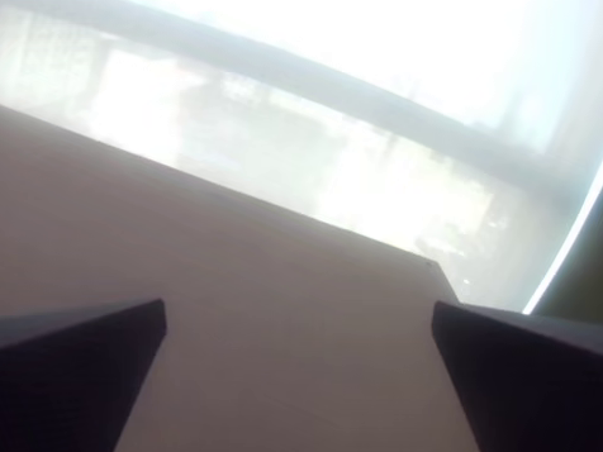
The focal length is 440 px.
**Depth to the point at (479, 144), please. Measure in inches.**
26.4 in or so.

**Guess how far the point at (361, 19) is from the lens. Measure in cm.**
About 60.4 cm.

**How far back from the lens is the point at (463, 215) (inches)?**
It's about 28.3 in away.

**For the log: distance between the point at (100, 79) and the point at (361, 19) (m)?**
Straight line: 0.436 m.

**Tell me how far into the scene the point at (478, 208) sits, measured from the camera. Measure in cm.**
Roughly 71.2 cm.

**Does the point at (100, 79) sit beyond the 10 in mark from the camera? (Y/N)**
Y

